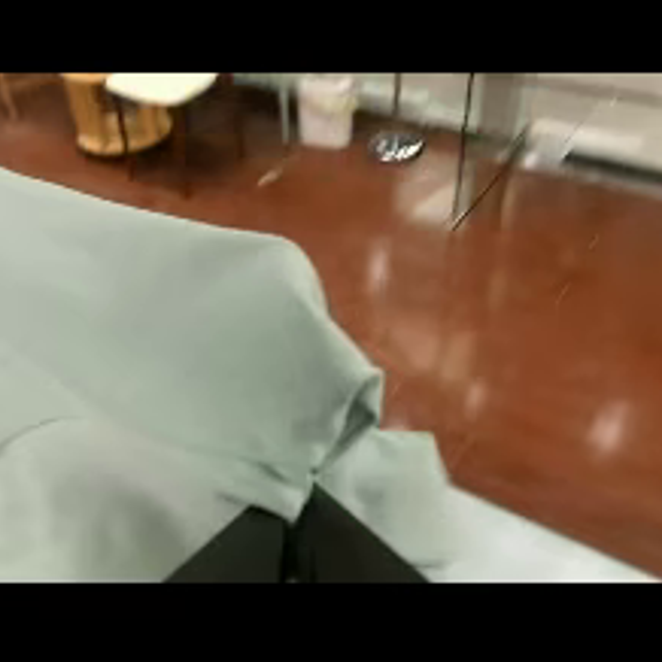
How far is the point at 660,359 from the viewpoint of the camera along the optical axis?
207.7cm

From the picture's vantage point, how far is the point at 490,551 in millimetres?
678

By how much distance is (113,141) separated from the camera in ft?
9.825

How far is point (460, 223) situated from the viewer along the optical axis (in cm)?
257.0
